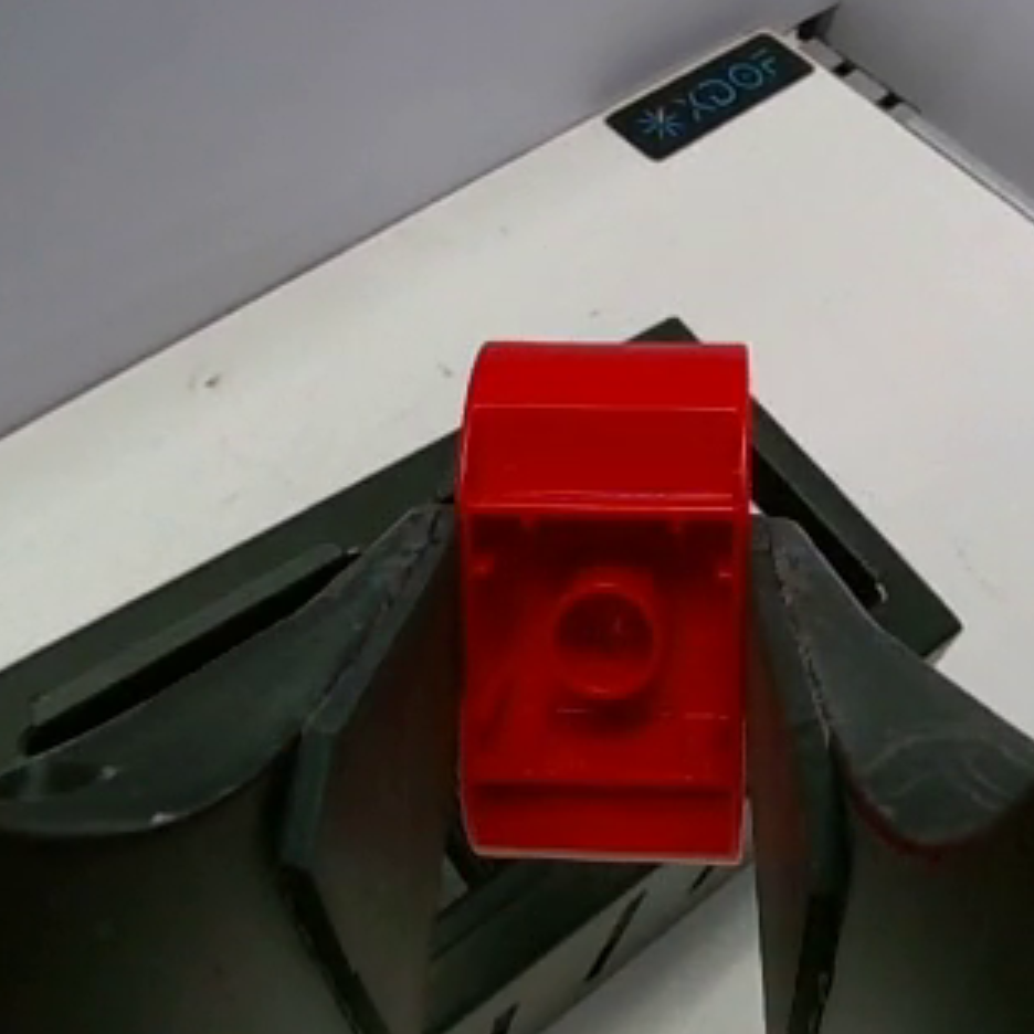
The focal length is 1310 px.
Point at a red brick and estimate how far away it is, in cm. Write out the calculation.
Location: (601, 681)
Endpoints: (604, 346), (604, 856)
Apparent size = 856 - 346 = 510 px
Actual size ~ 5.5 cm
Depth = focal length * actual size / apparent size = 1310 * 5.5 / 510 = 14.1 cm
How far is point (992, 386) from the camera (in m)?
0.52
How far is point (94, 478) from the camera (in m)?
0.43
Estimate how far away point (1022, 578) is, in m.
0.46
